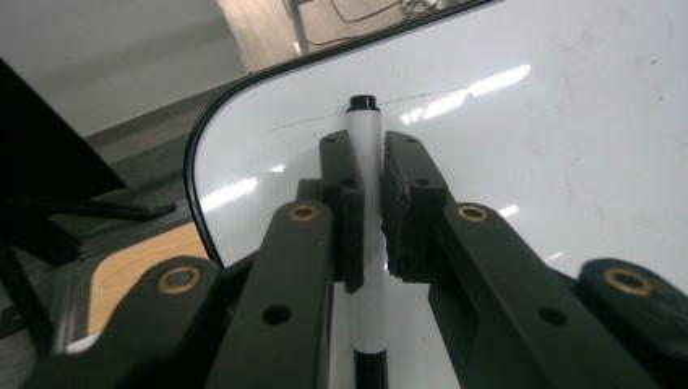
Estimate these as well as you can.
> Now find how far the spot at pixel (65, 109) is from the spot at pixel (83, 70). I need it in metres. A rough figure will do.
That's roughly 0.21 metres.
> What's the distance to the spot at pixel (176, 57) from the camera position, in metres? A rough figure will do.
The spot at pixel (176, 57) sits about 1.36 metres away.
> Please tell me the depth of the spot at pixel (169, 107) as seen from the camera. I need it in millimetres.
The camera is 1525 millimetres from the spot at pixel (169, 107).
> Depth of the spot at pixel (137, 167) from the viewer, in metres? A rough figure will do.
Roughly 1.42 metres.
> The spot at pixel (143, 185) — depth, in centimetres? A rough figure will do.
About 136 centimetres from the camera.
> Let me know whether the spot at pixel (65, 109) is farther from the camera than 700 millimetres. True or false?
True.
